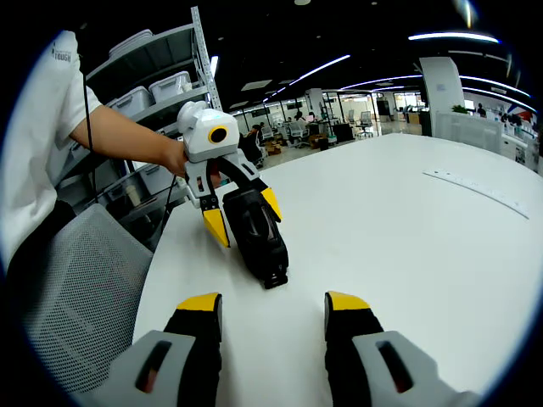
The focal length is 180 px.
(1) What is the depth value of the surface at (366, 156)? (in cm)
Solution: The surface at (366, 156) sits about 48.4 centimeters away.
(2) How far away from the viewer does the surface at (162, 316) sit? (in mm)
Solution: 149 millimeters from the camera.
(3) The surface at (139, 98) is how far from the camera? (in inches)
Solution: 29.6 inches.
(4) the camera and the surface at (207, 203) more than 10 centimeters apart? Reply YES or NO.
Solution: YES
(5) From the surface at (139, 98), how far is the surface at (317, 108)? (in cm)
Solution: Just about 540.4 centimeters.
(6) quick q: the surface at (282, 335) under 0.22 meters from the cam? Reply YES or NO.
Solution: YES
